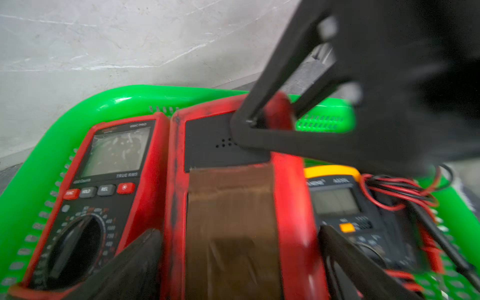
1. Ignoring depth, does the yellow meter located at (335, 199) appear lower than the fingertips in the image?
no
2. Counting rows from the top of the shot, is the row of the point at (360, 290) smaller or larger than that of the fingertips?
larger
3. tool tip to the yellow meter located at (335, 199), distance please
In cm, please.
9.8
